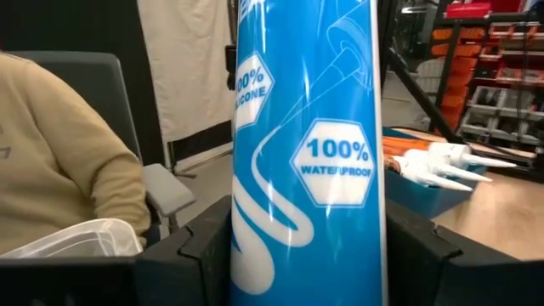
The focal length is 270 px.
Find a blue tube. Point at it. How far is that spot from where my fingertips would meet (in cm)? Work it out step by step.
Where the fingertips would meet: at (300, 199), depth ≈ 10.9 cm
Blue tube: at (308, 260), depth ≈ 6.5 cm
Forward = object depth − fingertip depth = 6.5 − 10.9 = -4.4 cm
Right of the fingertips ≈ -0.2 cm
Down from the fingertips ≈ 0.7 cm
Total distance = √(forward² + right² + down²) = √((-4.4)² + (-0.2)² + 0.7²) = 4.5 cm
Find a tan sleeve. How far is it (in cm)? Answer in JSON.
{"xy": [99, 162], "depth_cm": 46.1}
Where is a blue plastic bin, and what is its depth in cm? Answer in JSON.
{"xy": [427, 200], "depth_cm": 39.7}
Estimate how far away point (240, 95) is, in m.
0.080
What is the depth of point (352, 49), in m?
0.075
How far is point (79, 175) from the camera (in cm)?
45.8
